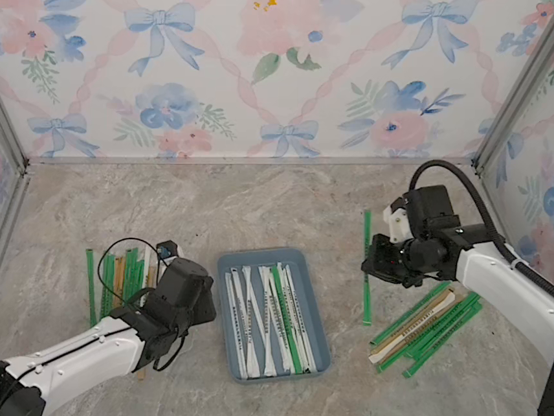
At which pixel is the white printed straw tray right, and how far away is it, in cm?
(309, 365), 89.7 cm
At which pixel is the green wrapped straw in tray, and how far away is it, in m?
(276, 273), 1.020 m
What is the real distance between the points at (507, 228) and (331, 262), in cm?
47.4
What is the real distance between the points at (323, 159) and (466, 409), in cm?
66.5
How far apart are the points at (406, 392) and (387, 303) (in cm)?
17.9
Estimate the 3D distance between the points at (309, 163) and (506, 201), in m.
0.49
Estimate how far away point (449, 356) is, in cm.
91.9
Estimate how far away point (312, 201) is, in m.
1.16
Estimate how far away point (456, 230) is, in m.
0.66
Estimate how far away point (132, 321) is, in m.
0.64
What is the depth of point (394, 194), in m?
1.18
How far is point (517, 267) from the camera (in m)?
0.57
